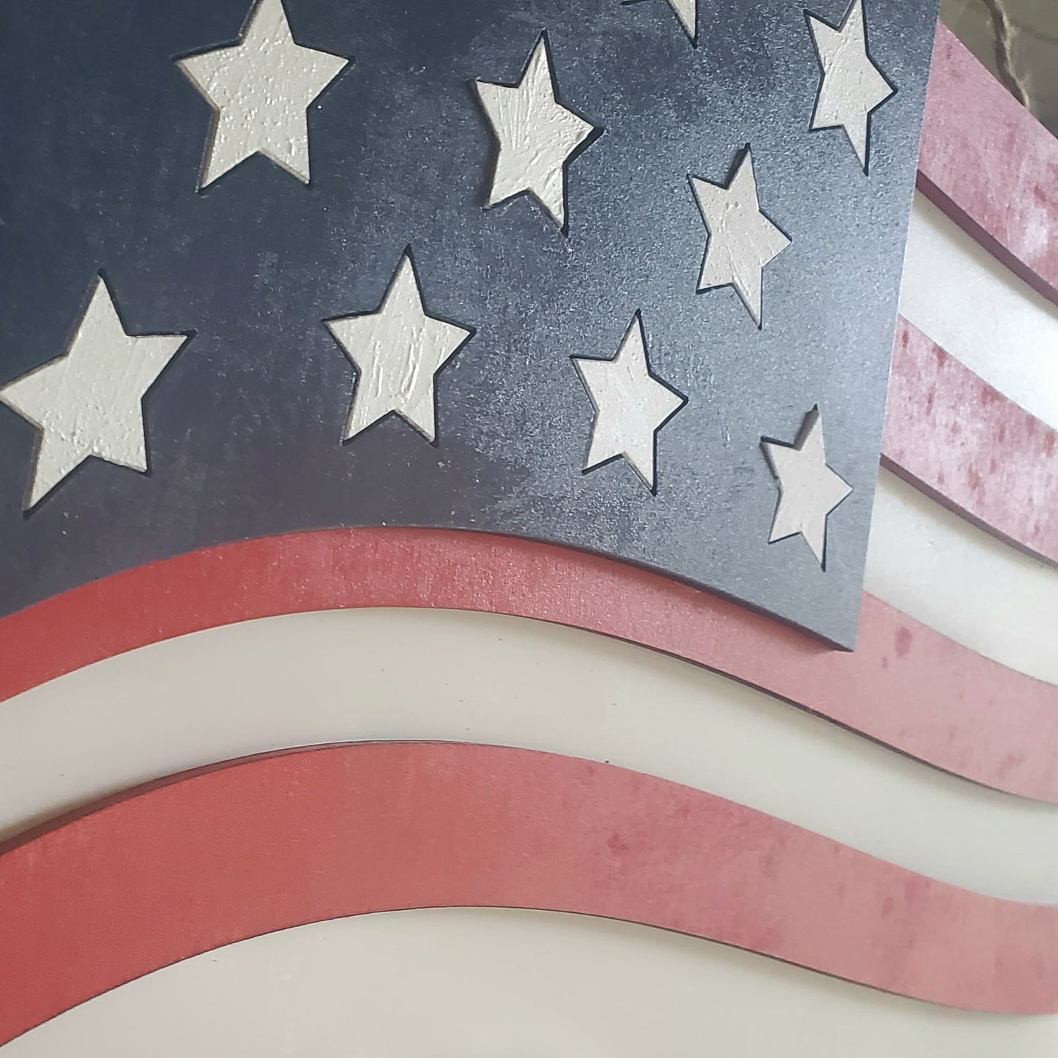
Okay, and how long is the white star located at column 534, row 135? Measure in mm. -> 43 mm.
